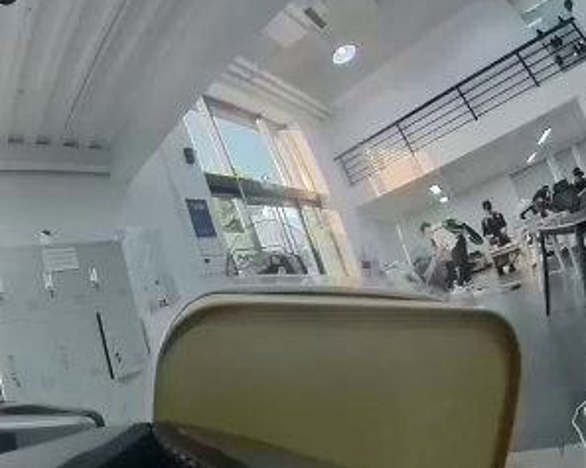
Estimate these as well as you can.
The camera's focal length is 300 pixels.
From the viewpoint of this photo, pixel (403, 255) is 6.39 metres away.
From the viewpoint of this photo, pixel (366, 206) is 6.84 metres away.
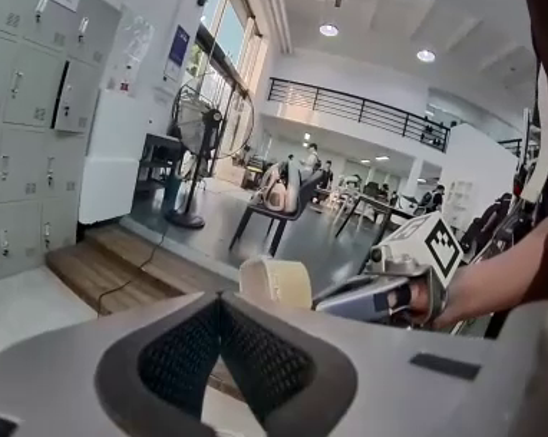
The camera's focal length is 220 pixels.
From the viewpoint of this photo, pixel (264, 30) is 4.54 metres away.
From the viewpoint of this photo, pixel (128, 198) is 1.56 metres away.
